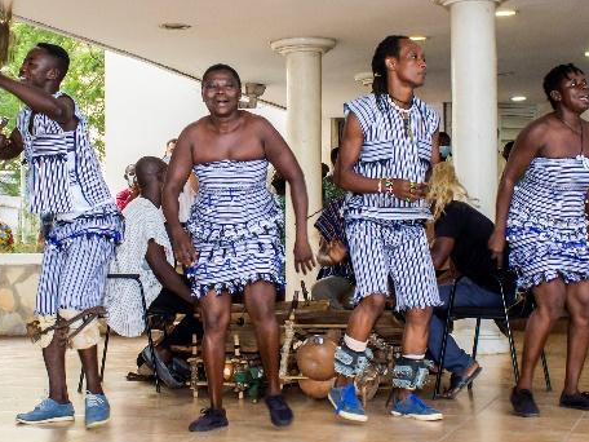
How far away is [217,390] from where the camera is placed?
18.6 ft

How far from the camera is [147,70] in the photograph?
19.5 meters

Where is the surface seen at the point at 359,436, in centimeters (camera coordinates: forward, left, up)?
(548, -29, -98)

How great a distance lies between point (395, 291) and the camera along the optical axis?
19.4ft

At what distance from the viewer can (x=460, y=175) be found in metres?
9.74

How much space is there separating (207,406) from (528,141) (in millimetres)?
2226

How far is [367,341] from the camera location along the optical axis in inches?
240

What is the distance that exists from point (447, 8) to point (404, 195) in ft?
16.3

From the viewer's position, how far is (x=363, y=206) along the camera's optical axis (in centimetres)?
584

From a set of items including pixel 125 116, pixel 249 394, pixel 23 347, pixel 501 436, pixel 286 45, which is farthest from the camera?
pixel 125 116

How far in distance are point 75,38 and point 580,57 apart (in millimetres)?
5657

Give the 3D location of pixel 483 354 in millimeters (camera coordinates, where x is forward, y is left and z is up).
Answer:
(9754, -1519, -1074)

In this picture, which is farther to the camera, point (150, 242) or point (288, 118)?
point (288, 118)

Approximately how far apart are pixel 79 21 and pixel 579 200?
21.0ft

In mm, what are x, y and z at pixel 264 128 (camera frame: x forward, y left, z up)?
(5661, 145, 441)

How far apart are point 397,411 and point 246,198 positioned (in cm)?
135

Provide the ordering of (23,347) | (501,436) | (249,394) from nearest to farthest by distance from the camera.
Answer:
(501,436), (249,394), (23,347)

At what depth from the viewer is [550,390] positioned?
717 cm

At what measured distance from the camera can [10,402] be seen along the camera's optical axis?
6.66 m

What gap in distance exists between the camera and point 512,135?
19340mm

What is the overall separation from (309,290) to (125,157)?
340 inches

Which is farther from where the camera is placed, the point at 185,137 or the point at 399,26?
the point at 399,26
